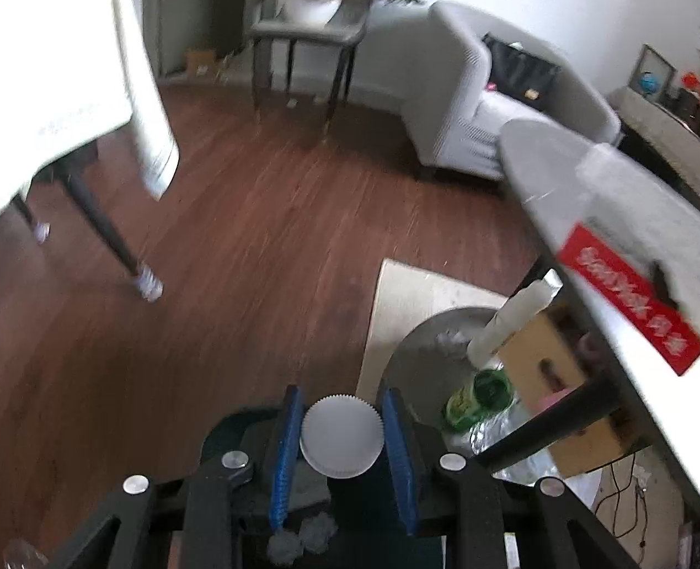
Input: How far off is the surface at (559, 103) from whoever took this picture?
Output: 101.2 centimeters
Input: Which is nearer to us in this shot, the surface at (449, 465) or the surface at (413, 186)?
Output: The surface at (449, 465)
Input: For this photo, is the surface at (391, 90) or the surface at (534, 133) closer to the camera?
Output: The surface at (534, 133)
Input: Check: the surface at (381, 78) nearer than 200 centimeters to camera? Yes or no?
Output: Yes
